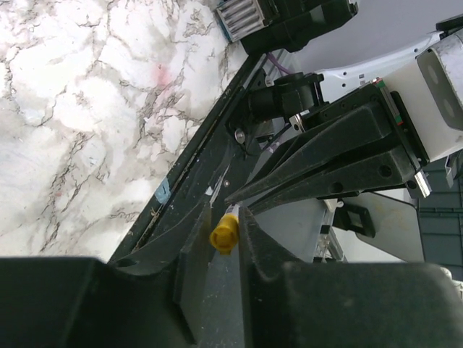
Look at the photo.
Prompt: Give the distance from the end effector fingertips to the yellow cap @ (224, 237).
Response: 2.2 cm.

